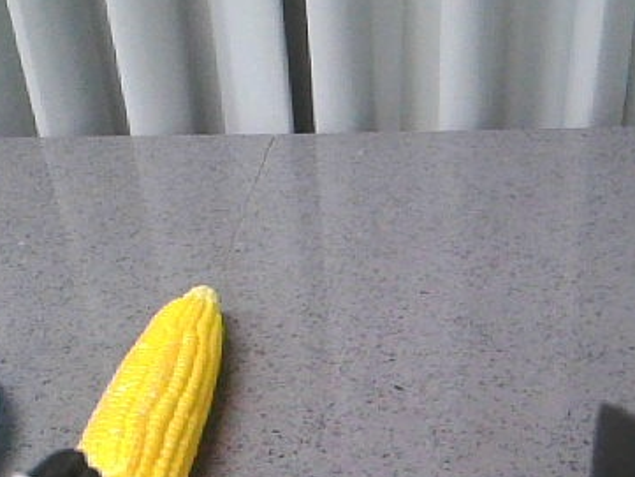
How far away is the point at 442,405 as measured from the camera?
0.446m

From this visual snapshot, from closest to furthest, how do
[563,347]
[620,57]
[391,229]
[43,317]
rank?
1. [563,347]
2. [43,317]
3. [391,229]
4. [620,57]

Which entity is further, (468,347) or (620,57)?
(620,57)

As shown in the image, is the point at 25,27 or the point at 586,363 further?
the point at 25,27

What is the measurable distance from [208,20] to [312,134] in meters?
0.135

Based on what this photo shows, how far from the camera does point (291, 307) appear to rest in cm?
53.8

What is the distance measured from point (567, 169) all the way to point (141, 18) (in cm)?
38.3

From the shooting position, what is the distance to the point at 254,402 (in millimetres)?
460

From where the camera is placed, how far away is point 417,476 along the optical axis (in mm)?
403

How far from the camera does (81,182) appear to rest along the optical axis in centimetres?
72.1

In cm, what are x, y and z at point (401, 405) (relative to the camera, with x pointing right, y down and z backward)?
(4.4, 8.7, -44.8)

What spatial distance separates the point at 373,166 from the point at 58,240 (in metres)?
0.254

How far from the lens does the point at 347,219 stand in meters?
0.635

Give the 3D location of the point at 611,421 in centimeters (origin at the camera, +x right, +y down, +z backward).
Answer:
(3.8, 2.4, -11.2)

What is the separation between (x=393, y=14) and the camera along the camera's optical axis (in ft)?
2.461

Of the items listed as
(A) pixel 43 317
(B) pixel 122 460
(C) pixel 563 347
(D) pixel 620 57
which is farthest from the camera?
(D) pixel 620 57

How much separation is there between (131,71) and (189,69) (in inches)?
2.05

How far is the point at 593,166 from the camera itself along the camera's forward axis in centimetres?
68.4

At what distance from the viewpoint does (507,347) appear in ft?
1.594

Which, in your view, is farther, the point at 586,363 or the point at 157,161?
the point at 157,161

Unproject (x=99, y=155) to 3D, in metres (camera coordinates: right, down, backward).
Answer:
(-0.191, -0.072, -0.767)

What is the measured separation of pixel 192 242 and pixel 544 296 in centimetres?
24.9

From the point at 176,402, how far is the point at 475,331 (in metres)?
0.188
